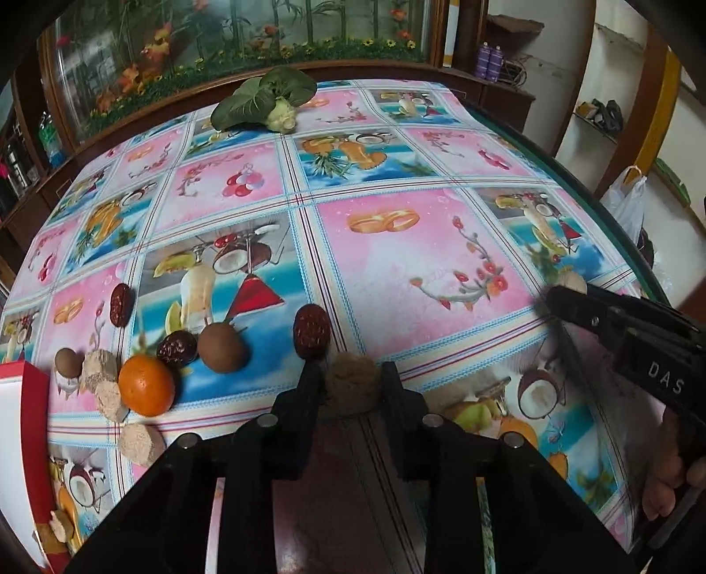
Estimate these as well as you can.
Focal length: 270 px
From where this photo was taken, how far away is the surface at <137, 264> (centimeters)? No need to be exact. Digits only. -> 17
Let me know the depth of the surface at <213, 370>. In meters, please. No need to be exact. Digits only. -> 0.12
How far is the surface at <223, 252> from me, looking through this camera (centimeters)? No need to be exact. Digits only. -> 17
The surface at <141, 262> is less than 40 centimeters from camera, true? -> yes
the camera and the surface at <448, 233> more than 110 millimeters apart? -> yes
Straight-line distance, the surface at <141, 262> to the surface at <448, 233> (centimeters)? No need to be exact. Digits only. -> 24
